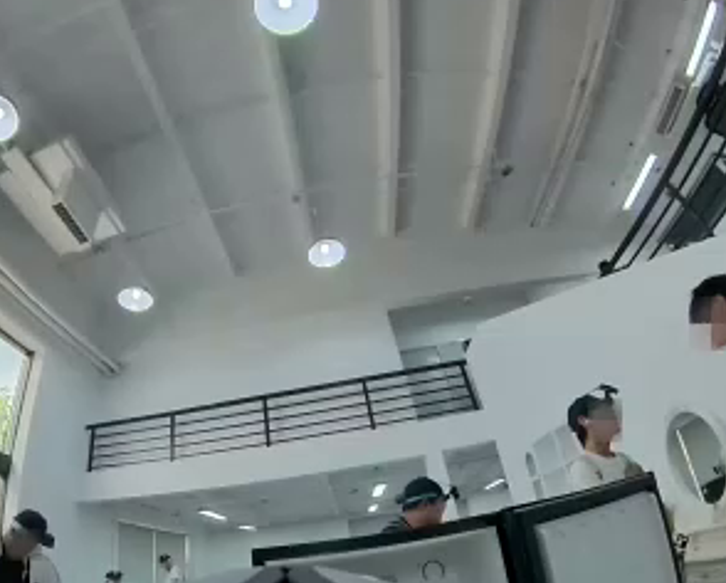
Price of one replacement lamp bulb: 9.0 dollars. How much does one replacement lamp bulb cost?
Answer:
One replacement lamp bulb costs 9.0 dollars.
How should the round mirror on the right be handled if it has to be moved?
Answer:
Hold it by its edges with a steady, gentle grip so the glass doesn't crack or smudge.
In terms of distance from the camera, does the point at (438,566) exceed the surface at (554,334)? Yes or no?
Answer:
no
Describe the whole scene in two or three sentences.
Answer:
The view looks up into a bright, white, high-ceilinged room with hanging round lamps and an upper level behind a black railing. Several people, some wearing dark headgear, stand along the lower part of the view. Dark-framed pale panels are in front of them at the bottom.
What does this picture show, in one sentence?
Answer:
It shows a tilted, upward view of a spacious white indoor area with people near the bottom and a railed balcony above them.
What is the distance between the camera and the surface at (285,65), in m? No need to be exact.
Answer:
4.2 meters
